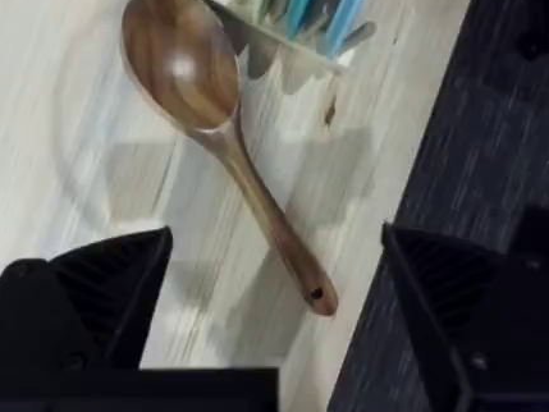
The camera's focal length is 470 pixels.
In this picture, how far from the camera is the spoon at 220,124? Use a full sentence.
Along the camera's viewing axis, the spoon at 220,124 is 31.4 cm out.
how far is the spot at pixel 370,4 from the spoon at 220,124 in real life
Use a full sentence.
distance from the spoon at 220,124 to the spot at pixel 370,4 is roughly 14.6 cm
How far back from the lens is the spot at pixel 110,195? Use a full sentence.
Looking through the camera, the spot at pixel 110,195 is about 31.6 cm away.
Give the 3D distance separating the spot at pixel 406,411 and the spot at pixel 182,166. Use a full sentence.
The estimated distance from the spot at pixel 182,166 to the spot at pixel 406,411 is 129.0 cm.
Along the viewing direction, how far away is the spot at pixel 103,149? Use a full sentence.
From the lens, the spot at pixel 103,149 is about 31.3 cm away.
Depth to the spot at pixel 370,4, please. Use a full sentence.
In camera coordinates, the spot at pixel 370,4 has a depth of 34.3 cm.
